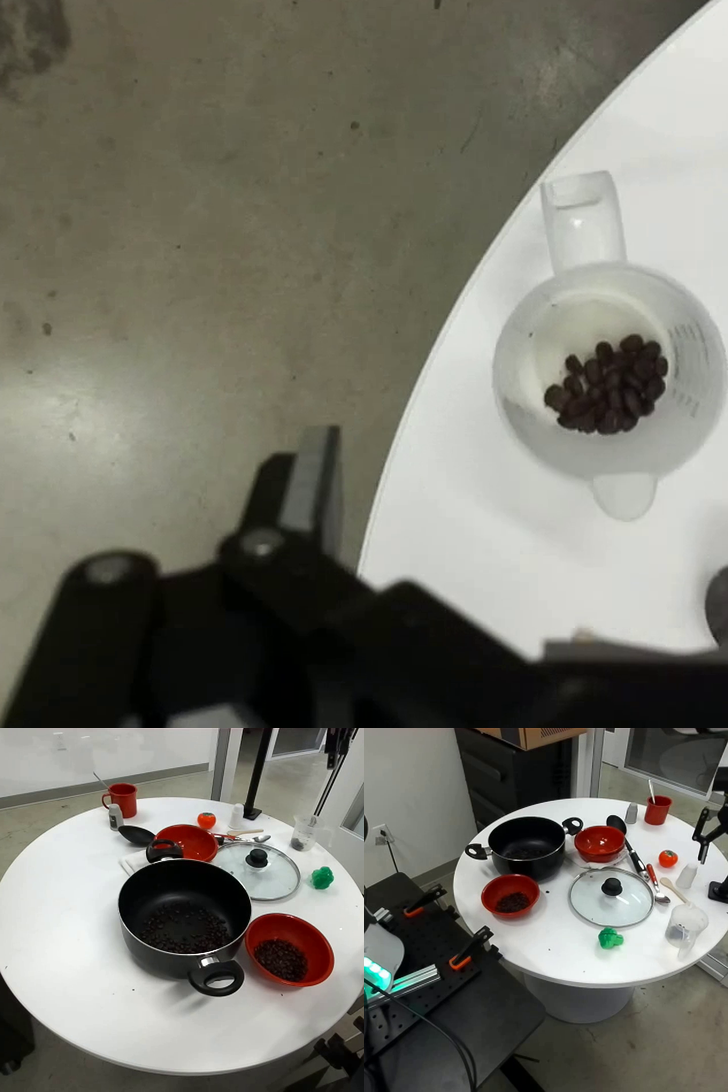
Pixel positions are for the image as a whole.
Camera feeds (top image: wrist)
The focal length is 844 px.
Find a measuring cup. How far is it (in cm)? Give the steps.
Position in the image: (694, 378)
Edges: (501, 413), (680, 287)
Apparent size = sqrt((680 - 501)**2 + (413 - 287)**2) = 219 px
Physical size ~ 9.8 cm
Distance from the camera = focal length * physical size / apparent size = 844 * 9.8 / 219 = 37.8 cm
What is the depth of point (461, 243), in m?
1.13
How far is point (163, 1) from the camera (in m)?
1.18
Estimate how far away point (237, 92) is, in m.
1.17
